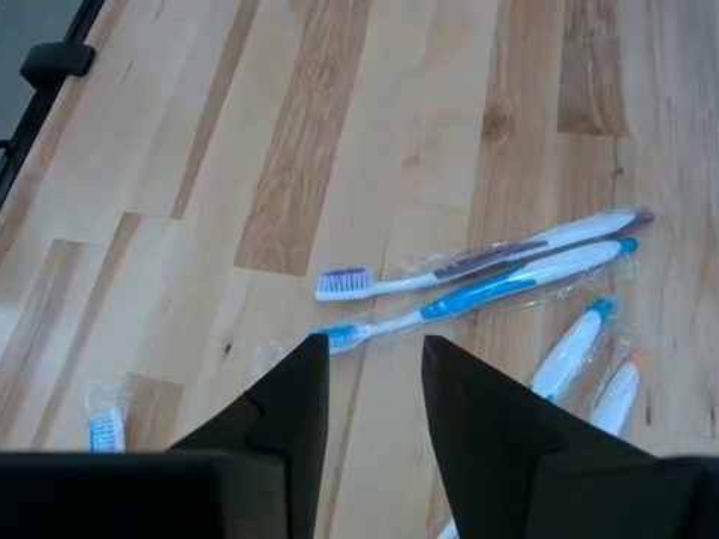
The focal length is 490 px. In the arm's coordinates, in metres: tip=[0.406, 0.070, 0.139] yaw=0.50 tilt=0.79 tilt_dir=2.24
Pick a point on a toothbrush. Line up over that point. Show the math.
Toothbrush: at (348, 283)
Spot straight below the gripper: (398, 427)
Offset right in the image ≈ -0.023 m
Offset up in the image ≈ 0.072 m
Image right, in the arm's axes = (cos(yaw), sin(yaw)) = (cos(0.50), sin(0.50)) = (0.878, 0.479)
Image up, in the arm's axes = (-sin(yaw), cos(yaw)) = (-0.479, 0.878)
Move = offset right × image right + offset up × image up = -0.023 × (0.878, 0.479) + 0.072 × (-0.479, 0.878) = (-0.055, 0.052) m
Target = tip + move = (0.406, 0.070) + (-0.055, 0.052) = (0.351, 0.122) m
Distance to move = √((-0.055)² + 0.052²) = 0.076 m
Lined up before the move (within 0.02 m)? 0.076 ≥ 0.02, so no
